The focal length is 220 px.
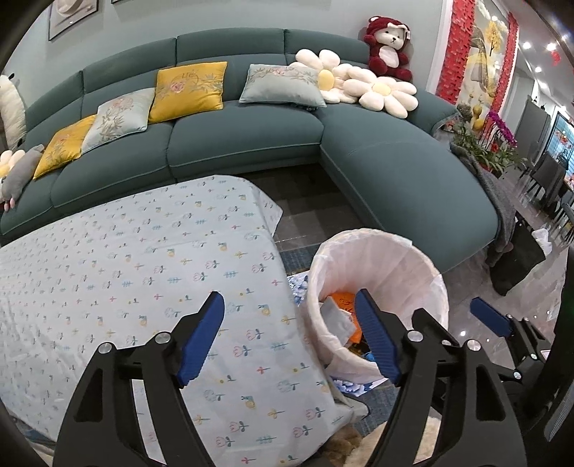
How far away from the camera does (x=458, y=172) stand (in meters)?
0.697

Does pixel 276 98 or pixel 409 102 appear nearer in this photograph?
pixel 276 98

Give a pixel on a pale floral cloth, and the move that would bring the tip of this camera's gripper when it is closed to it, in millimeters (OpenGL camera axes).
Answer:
(144, 269), offset (-251, -29, -193)

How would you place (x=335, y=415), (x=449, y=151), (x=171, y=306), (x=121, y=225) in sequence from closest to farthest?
(x=335, y=415), (x=171, y=306), (x=121, y=225), (x=449, y=151)

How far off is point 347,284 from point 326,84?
1.265 metres

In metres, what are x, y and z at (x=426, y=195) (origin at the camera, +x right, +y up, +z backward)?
(0.433, 0.118, -0.584)

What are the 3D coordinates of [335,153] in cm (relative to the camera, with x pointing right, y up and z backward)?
(19.2, 32.4, -84.0)

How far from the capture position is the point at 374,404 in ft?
1.698

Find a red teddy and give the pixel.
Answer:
(387, 47)

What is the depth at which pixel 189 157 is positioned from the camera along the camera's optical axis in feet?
2.586

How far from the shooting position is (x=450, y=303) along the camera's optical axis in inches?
30.45

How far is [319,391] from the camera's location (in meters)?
0.226

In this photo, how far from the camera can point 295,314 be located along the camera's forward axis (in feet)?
0.982

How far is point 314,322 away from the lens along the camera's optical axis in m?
0.265

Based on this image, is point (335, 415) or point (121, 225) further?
point (121, 225)

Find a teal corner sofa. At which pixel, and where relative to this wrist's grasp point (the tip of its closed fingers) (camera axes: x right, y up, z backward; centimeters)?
(251, 144), offset (-14.9, 40.3, -72.3)

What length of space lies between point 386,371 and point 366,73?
1619 millimetres

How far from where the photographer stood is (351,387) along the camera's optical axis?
1.329 feet

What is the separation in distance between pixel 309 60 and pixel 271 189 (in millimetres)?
895

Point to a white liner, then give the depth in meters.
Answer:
(380,244), 0.391 meters
